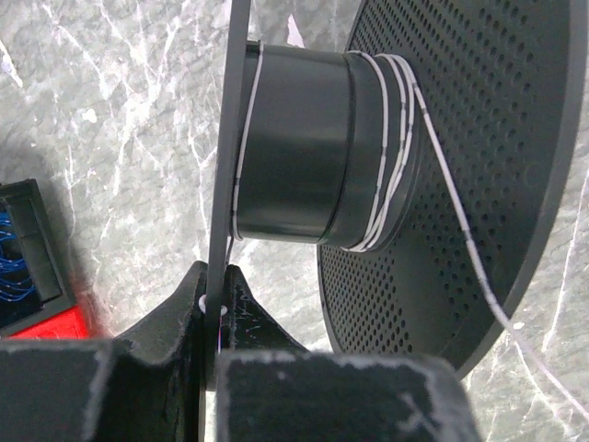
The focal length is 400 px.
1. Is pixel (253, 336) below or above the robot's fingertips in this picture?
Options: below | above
below
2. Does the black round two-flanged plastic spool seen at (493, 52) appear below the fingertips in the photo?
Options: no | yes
no
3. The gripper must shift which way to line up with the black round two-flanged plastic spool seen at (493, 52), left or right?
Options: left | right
right
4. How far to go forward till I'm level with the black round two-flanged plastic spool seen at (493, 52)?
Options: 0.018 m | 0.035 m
0.018 m
